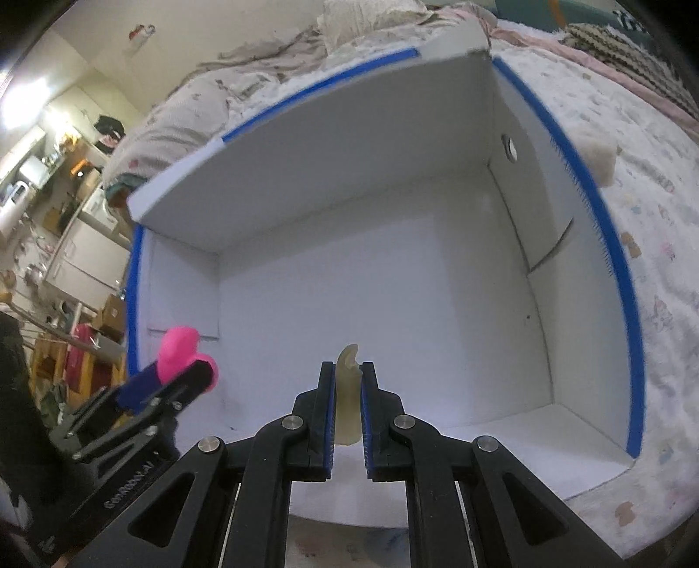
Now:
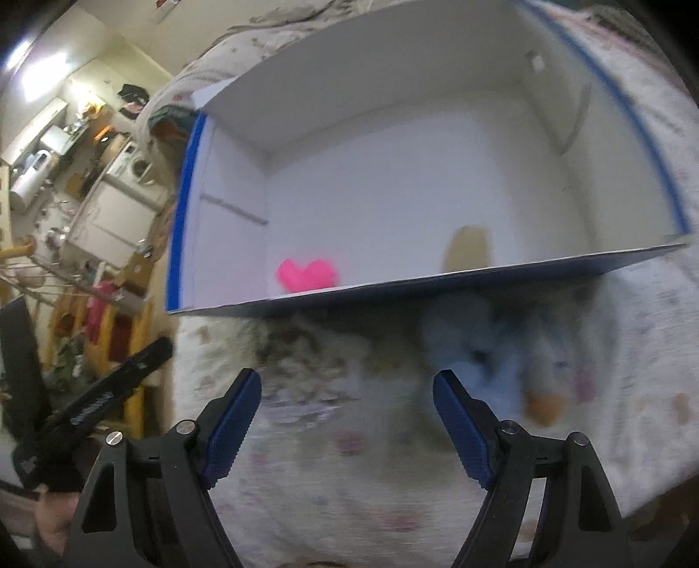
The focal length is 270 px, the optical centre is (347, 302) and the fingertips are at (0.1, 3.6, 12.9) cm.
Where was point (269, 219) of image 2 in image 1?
[221, 335]
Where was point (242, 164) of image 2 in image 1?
[188, 277]
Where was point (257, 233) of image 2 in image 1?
[209, 351]
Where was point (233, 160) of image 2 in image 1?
[177, 276]
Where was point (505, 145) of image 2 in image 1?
[463, 260]
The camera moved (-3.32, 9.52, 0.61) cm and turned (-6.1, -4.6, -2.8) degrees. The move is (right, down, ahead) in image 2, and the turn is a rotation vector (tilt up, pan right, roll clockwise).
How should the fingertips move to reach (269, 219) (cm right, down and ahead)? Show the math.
Match in image 1: (221, 335)
Lens distortion: too large to triangulate
Depth by eye ~ 29.6 cm
Right of the camera ~ -9.2 cm
Down from the camera ~ -9.7 cm
Offset = (right, down, depth) - fingertips = (-9.2, -9.7, 29.6) - (0.1, 3.6, 12.9) = (-9.3, -13.3, 16.7) cm
Between the fingers? no
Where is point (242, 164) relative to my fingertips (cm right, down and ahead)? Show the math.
Match in image 1: (188, 277)
Lens distortion: too large to triangulate
Depth by eye ~ 26.6 cm
Right of the camera ~ -12.2 cm
Down from the camera ~ -16.1 cm
Offset = (right, down, depth) - fingertips = (-12.2, -16.1, 26.6) - (0.1, 3.6, 12.9) = (-12.3, -19.7, 13.7) cm
Between the fingers? no
